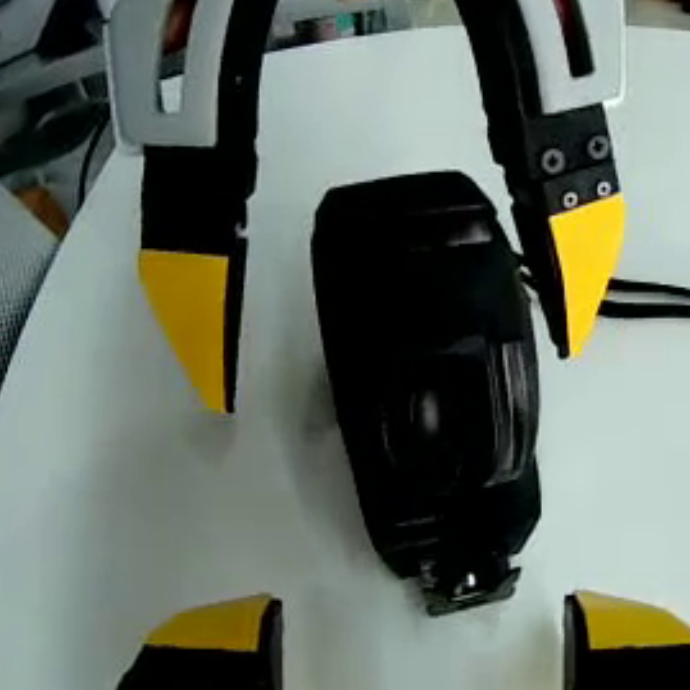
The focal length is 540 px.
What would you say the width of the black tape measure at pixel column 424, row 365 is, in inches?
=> To fit around the black tape measure at pixel column 424, row 365, the fingers should spread 1.6 inches.
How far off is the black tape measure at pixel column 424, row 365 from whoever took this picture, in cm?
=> The distance from the camera to the black tape measure at pixel column 424, row 365 is 10.2 centimetres.
